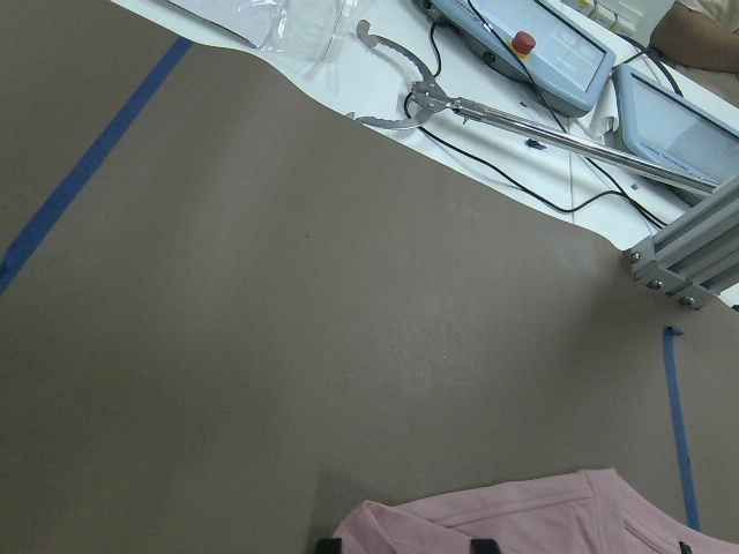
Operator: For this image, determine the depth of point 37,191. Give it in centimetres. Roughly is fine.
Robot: About 27 cm.
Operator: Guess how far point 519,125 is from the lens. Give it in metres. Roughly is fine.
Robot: About 0.62 m.
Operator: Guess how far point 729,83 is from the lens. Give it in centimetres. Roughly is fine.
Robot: About 123 cm.
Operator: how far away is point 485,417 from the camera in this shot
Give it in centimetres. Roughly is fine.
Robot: About 30 cm.
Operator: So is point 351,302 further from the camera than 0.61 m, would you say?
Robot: No.
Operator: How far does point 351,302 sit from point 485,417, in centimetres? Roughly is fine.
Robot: About 10 cm.
